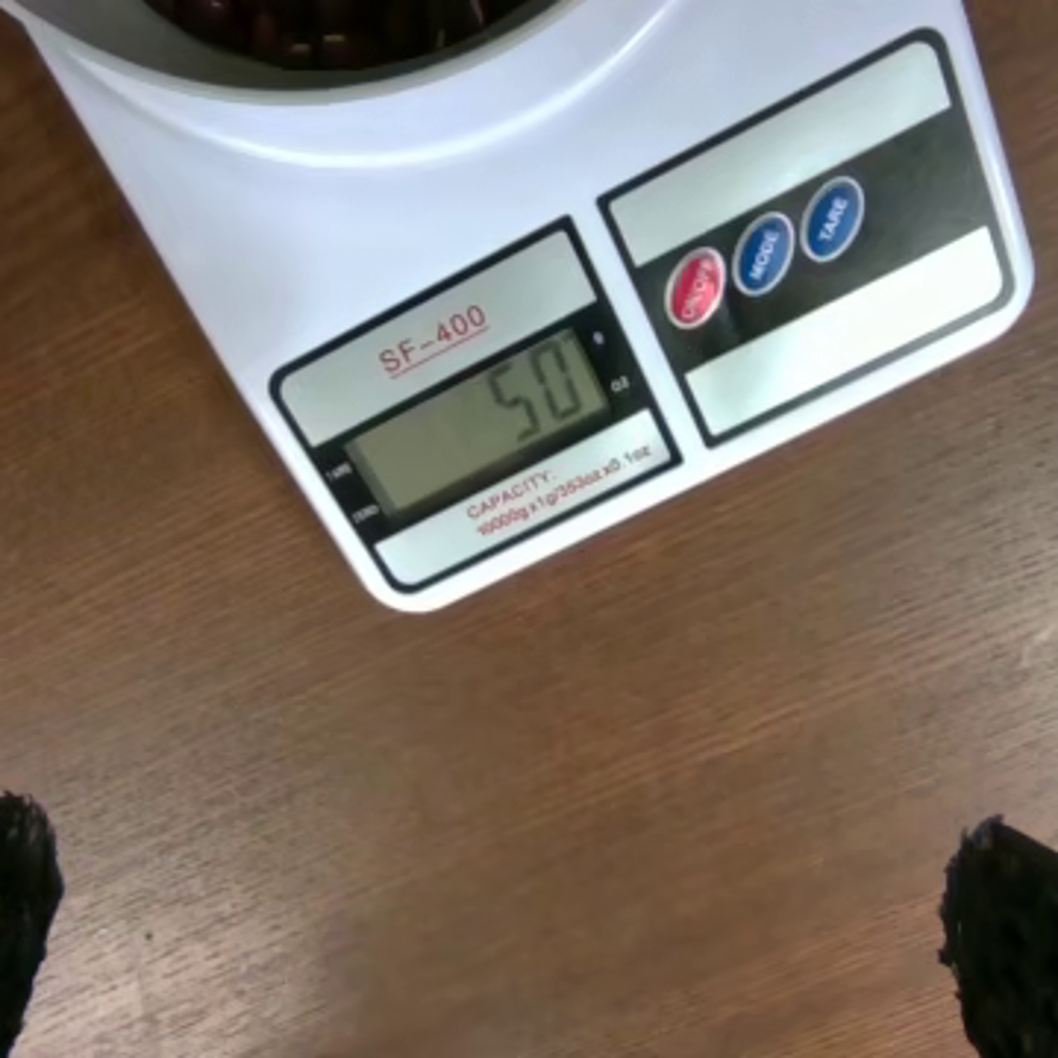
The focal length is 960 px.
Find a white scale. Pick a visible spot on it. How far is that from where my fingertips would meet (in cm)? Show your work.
Where the fingertips would meet: pixel (510, 870), depth ≈ 9.5 cm
White scale: pixel (559, 265), depth ≈ 18.5 cm
Forward = object depth − fingertip depth = 18.5 − 9.5 = 9.0 cm
Right of the fingertips ≈ 0.9 cm
Down from the fingertips ≈ -8.5 cm
Distance = √(forward² + right² + down²) = √(9.0² + 0.9² + (-8.5)²) = 12.4 cm
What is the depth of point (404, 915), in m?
0.251
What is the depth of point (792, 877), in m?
0.246
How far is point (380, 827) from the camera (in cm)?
24.3
